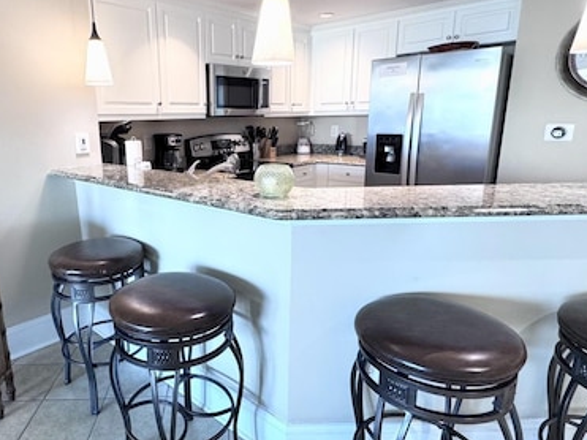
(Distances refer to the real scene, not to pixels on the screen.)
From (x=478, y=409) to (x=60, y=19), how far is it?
2.76 metres

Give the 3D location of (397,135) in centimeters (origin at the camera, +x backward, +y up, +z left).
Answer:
(-345, 69, -79)

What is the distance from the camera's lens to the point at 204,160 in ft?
11.7

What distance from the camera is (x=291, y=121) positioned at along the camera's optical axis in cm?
487

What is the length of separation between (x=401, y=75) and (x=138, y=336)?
2899 millimetres

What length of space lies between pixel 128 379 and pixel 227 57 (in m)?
2.60

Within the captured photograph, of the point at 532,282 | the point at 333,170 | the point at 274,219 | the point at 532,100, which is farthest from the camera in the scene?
the point at 333,170

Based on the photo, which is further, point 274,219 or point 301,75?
point 301,75

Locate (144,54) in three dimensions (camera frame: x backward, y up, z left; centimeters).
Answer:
(-271, 117, 106)

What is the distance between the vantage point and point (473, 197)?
60.2 inches

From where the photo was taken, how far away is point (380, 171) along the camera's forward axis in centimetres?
361

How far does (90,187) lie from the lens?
2253 mm

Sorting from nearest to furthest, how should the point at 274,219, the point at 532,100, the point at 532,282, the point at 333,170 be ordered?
the point at 274,219
the point at 532,282
the point at 532,100
the point at 333,170

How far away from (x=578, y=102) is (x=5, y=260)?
3.72 m

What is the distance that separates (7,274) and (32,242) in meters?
0.22

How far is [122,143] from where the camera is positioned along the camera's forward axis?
2.93 meters

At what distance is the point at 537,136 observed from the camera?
316cm

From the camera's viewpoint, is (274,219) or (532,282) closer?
(274,219)

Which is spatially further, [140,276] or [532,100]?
[532,100]

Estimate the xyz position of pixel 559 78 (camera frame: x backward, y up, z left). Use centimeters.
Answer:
(-304, 95, -172)

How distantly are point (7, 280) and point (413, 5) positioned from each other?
12.0 ft

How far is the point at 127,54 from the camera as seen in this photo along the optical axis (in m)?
2.60

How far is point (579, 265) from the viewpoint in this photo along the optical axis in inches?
64.4
